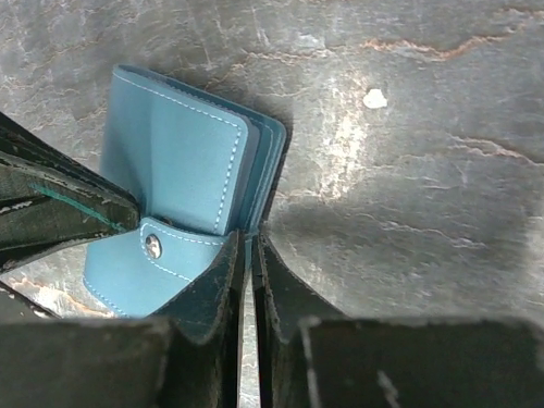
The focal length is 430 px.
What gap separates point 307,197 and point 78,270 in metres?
0.15

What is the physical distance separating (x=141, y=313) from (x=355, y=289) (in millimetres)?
89

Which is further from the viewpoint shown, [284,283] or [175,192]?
[175,192]

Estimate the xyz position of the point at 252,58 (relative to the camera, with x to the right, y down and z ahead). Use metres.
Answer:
(-0.007, -0.053, 0.152)

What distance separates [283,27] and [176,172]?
0.207 feet

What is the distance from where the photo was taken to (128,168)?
167 millimetres

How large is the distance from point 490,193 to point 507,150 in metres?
0.01

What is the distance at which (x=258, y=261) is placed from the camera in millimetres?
114

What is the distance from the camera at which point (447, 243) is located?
0.13 metres

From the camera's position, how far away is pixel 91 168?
0.680ft

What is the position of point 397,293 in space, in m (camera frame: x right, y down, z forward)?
(0.041, 0.029, 0.143)

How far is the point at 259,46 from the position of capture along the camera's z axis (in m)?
0.15

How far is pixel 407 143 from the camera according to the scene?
0.13m

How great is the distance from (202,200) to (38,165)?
0.180ft

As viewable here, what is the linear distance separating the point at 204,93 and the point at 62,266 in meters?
0.14

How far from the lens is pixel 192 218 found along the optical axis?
15.4cm

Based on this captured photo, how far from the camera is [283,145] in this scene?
15.3 centimetres

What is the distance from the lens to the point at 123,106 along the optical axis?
16.2 centimetres

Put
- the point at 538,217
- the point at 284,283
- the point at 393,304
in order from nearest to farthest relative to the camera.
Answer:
1. the point at 284,283
2. the point at 538,217
3. the point at 393,304

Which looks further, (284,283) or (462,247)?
(462,247)

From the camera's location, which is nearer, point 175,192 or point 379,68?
point 379,68

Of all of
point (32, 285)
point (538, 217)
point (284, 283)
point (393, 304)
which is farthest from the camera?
point (32, 285)

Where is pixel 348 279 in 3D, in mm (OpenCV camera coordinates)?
(27, 26, 151)
